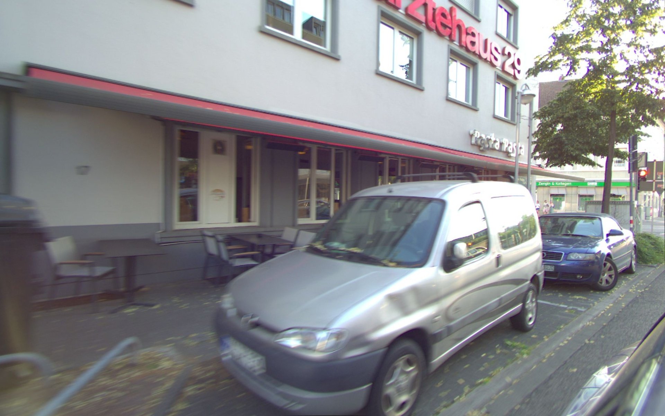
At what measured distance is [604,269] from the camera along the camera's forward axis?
593 cm

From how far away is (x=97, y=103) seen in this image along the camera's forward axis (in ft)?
11.2

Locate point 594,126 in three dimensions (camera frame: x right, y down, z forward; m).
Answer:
(8.39, -2.36, 10.83)

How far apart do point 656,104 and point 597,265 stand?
6664mm

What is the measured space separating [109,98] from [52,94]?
0.46m

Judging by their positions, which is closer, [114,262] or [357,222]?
[357,222]

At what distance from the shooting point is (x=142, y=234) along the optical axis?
5.47 meters

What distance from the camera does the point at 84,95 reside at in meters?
3.35

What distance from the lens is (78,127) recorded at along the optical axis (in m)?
4.92

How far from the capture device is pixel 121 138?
5269 millimetres

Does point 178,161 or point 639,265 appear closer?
point 178,161

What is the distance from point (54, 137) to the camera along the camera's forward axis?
4.76 meters

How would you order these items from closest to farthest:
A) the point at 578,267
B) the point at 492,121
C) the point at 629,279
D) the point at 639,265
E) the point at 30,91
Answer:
the point at 30,91 → the point at 578,267 → the point at 629,279 → the point at 639,265 → the point at 492,121

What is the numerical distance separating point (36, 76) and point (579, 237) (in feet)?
26.8

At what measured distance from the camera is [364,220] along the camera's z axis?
10.5 ft

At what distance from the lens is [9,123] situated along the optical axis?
14.5 ft

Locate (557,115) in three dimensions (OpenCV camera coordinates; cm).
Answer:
(755, -278, 1130)

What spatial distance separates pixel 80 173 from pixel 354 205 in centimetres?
412

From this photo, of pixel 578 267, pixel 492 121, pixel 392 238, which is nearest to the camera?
pixel 392 238

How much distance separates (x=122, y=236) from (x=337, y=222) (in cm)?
373

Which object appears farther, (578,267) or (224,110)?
(578,267)

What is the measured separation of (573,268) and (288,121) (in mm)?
5415

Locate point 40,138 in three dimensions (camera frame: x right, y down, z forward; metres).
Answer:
(-3.88, -0.85, 4.64)
